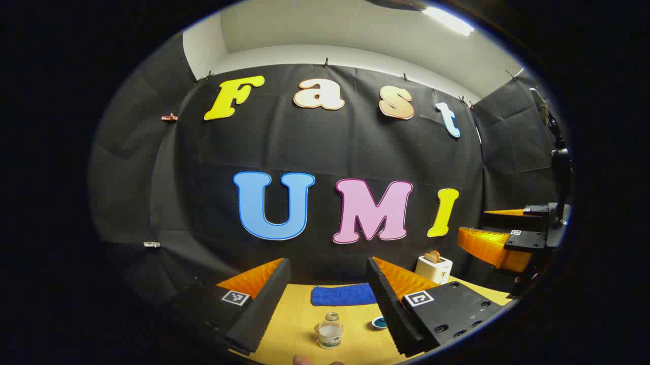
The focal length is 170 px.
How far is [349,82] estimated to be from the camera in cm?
68.9

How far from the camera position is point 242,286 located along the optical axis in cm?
8.4

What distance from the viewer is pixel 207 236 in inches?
24.33

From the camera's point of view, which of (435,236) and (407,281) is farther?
(435,236)

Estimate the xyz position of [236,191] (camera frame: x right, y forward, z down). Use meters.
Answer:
(-0.386, 0.615, 0.029)

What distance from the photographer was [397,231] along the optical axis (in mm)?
696

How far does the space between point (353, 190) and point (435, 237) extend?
0.590 metres

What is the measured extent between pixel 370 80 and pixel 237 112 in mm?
716

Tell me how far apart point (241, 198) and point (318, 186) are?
327 millimetres

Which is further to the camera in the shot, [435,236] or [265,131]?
[435,236]

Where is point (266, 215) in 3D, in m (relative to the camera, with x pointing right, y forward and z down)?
(-0.253, 0.630, 0.139)

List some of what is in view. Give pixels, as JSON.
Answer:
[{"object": "yellow table", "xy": [294, 324]}]

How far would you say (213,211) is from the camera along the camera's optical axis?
612mm

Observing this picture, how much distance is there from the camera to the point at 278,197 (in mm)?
633

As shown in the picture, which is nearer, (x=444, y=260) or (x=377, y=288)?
(x=377, y=288)

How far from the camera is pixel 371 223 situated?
67.6 centimetres

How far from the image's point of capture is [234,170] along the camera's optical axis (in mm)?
613

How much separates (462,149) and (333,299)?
3.841 ft
